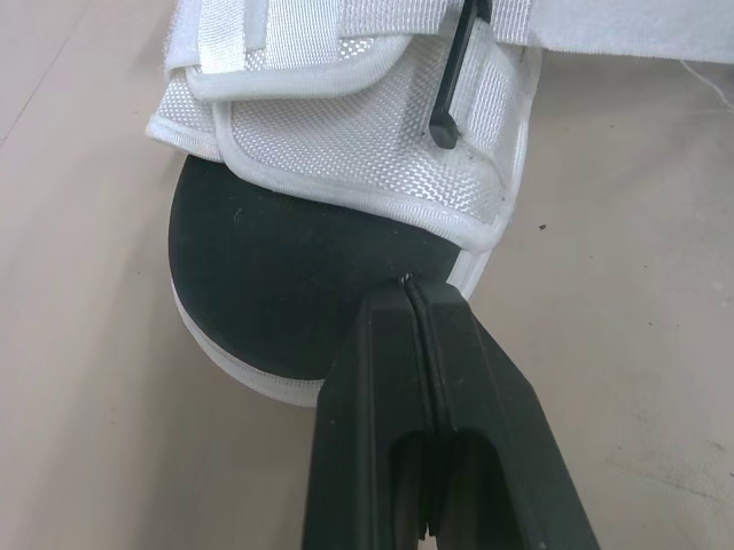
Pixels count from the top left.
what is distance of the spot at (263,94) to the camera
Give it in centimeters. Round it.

10cm, roughly.

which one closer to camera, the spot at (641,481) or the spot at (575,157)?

The spot at (641,481) is nearer the lens.

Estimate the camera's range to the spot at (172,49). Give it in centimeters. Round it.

11cm, roughly.

